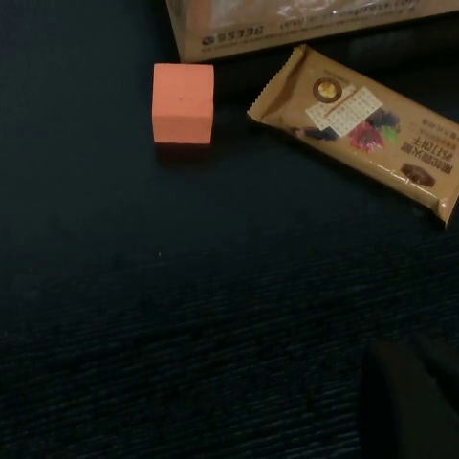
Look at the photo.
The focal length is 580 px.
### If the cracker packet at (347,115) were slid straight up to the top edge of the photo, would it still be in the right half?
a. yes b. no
a

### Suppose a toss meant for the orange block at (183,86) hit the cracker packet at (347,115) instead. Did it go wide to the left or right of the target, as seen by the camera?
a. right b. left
a

